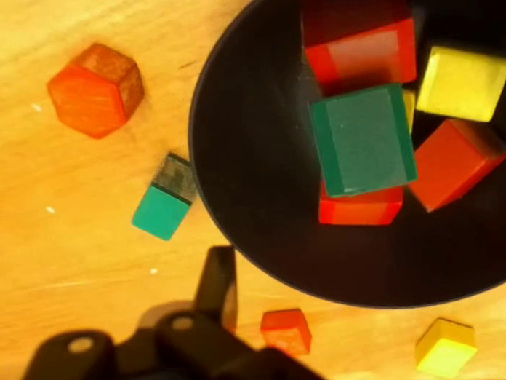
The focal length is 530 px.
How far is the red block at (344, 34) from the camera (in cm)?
18.9
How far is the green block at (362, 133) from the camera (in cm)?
20.1
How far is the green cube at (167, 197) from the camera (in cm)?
27.1
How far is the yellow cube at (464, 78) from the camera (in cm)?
22.1
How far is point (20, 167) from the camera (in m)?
0.32
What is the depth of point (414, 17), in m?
0.24
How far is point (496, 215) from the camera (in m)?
0.26
